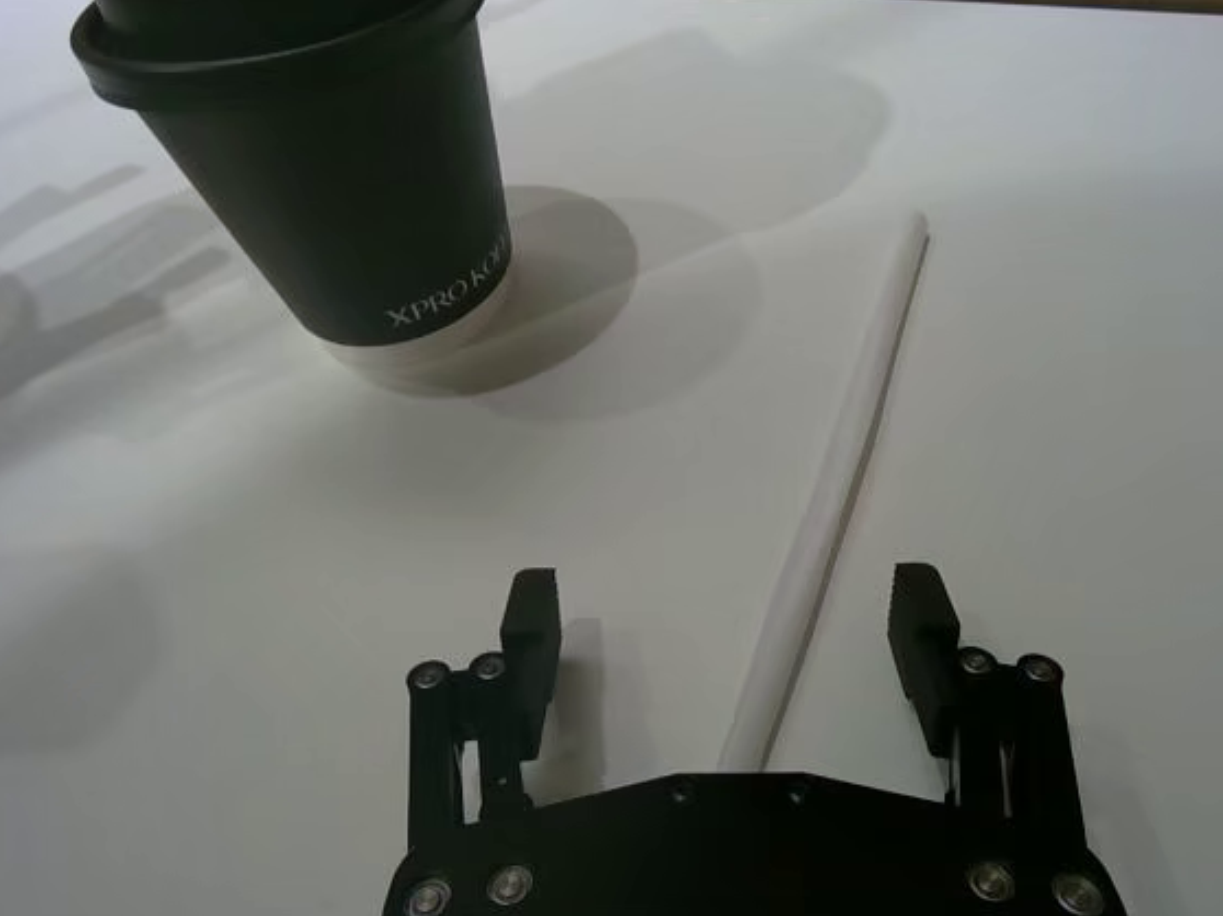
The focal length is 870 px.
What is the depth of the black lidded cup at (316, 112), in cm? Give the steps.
Real size ~ 7.2 cm
Endpoints: (152, 129), (488, 96)
Size in pixels = sqrt((488 - 152)**2 + (129 - 96)**2) = 338 px
Depth = focal length * real size / size in pixels = 870 * 7.2 / 338 = 18.5 cm
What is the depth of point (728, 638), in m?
0.18
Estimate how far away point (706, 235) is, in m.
0.27
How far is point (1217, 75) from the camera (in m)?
0.30
